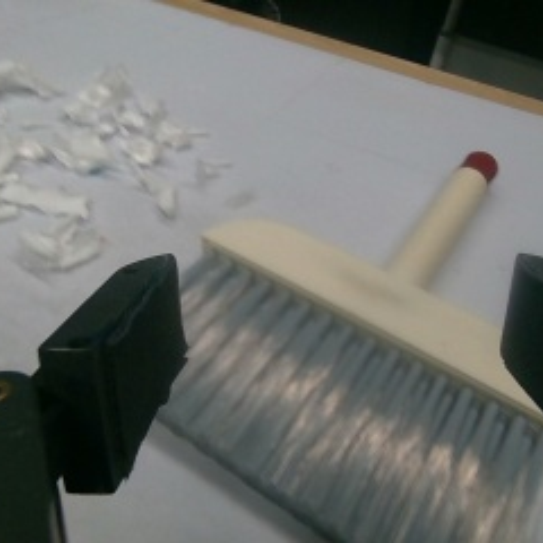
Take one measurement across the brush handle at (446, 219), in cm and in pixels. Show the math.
Actual size ≈ 2.0 cm
Edge pixels: (430, 208), (462, 230)
Size in the image = √((462 − 430)² + (230 − 208)²) = 39 px
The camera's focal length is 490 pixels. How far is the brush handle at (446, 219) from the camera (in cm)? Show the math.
Depth = focal length × actual size / size in the image = 490 × 2.0 / 39 = 25.1 cm
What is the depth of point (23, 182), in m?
0.25
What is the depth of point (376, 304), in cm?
19.9
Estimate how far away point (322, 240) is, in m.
0.25
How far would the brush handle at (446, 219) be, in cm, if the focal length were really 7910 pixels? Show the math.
Depth = focal length × actual size / size in the image = 7910 × 2.0 / 39 = 405.6 cm
